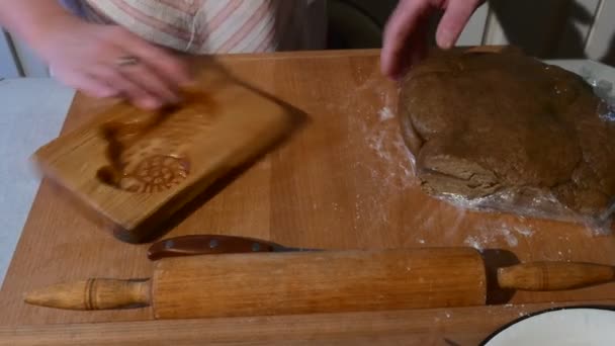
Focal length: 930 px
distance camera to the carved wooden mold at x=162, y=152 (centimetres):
84.3
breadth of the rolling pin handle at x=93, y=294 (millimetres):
24
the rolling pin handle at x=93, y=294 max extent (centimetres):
9.8
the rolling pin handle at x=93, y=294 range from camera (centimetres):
72.6
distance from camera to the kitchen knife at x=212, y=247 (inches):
29.9
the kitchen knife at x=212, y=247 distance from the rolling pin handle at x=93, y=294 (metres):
0.102
